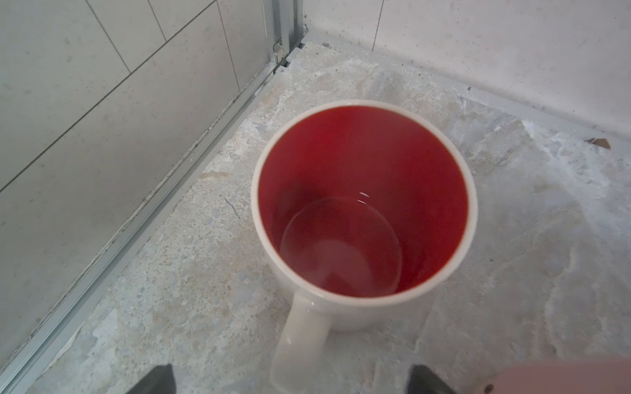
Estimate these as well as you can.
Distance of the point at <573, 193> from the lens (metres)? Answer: Its depth is about 0.209m.
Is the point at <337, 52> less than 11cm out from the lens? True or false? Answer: False.
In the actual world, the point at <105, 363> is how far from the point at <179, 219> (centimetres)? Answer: About 9.0cm.
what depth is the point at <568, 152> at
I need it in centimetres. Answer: Close to 22.5cm.
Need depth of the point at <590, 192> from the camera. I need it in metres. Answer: It's 0.210m away.
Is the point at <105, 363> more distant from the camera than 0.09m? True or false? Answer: True.
